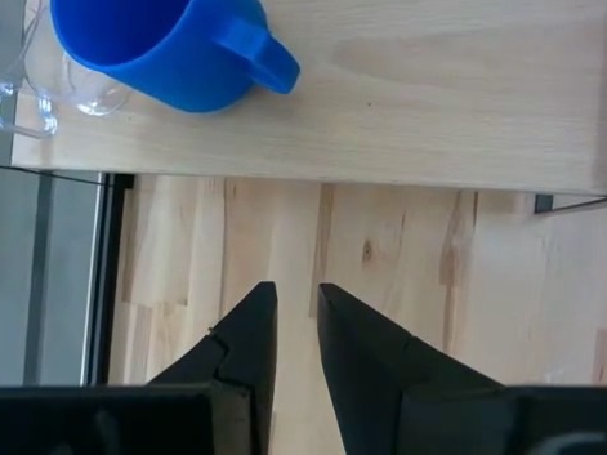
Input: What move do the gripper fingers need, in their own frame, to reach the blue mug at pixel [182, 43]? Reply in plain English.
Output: Roughly 4.3 cm to the left, 6.8 cm up and 9.5 cm forward.
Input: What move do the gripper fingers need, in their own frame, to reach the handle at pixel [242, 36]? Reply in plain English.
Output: Roughly 1.8 cm to the left, 7.2 cm up and 10.6 cm forward.
